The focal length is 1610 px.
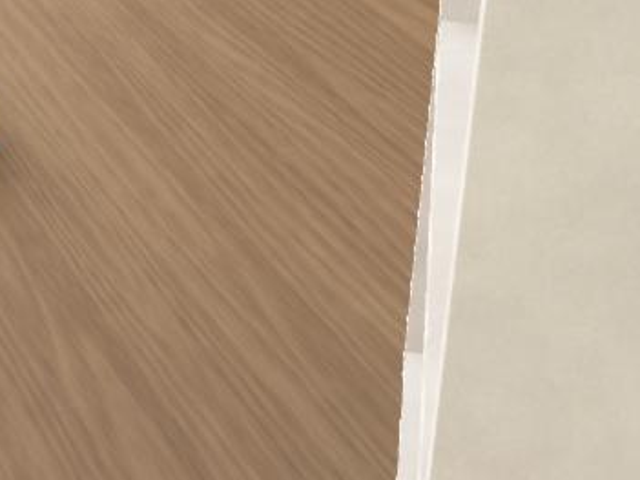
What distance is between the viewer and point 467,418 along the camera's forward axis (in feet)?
0.964

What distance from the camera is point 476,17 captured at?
0.602 metres

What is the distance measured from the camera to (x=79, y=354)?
0.680 meters

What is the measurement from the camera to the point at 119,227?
2.558 ft
